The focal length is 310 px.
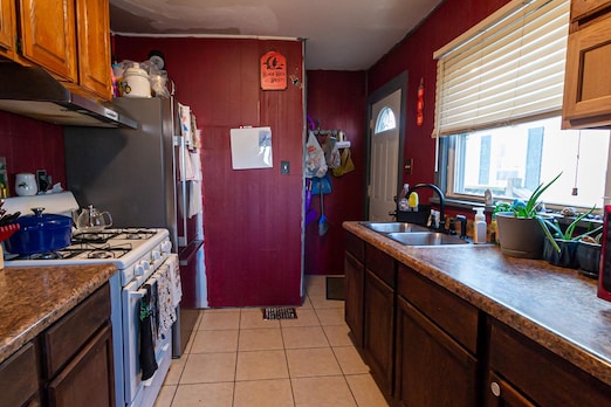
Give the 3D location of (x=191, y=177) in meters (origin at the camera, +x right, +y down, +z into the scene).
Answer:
(-0.87, -0.20, 2.31)

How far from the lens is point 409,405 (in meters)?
1.44

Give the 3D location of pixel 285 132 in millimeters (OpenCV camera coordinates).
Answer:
(-190, -618, 2724)

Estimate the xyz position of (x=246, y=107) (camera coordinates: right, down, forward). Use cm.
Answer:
(-52, -83, 265)

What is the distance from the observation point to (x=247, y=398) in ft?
5.68

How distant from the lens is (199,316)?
8.74 feet

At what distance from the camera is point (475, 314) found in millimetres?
1014

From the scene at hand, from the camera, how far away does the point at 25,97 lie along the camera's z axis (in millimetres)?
1110

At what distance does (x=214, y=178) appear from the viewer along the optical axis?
2.71m

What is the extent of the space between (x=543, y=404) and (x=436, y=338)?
0.44 m

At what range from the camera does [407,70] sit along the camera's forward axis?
2691 mm

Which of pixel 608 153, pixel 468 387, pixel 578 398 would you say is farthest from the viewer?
pixel 608 153

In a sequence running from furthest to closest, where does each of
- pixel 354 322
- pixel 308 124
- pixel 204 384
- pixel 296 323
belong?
pixel 308 124 → pixel 296 323 → pixel 354 322 → pixel 204 384

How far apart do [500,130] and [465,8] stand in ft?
2.54

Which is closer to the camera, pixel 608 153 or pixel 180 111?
pixel 608 153

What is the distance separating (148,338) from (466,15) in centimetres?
248

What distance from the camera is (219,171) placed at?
270cm

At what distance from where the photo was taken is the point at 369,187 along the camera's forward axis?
11.7 feet

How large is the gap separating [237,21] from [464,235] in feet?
7.11

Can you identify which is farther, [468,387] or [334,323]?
[334,323]

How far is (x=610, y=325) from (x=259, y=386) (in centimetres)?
163

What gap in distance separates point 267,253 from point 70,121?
1.76 m
